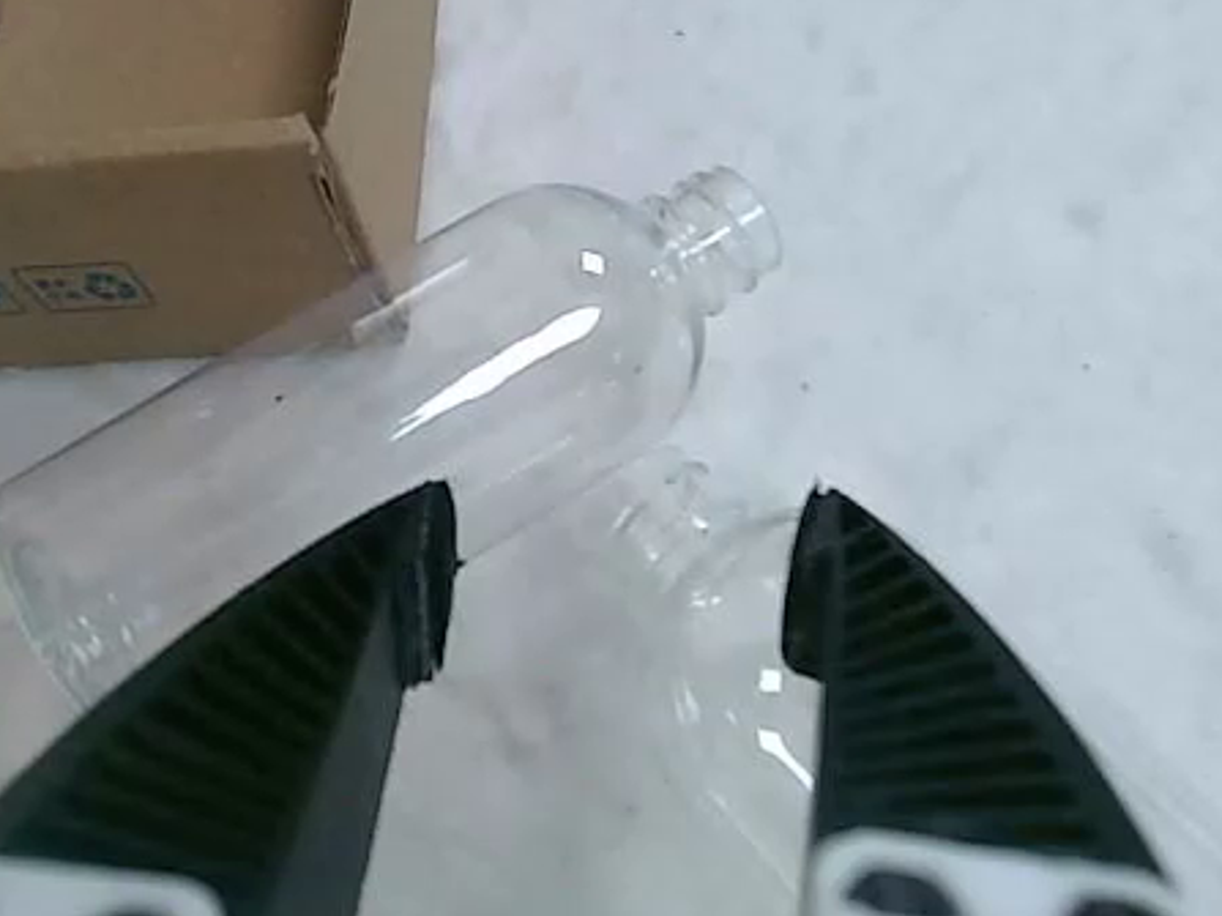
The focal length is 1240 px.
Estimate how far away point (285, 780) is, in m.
0.088
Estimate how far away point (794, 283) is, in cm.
20.3
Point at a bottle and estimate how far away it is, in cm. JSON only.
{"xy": [520, 356], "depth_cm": 20.3}
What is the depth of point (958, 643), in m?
0.106
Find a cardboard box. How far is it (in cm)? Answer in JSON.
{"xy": [187, 132], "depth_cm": 16.9}
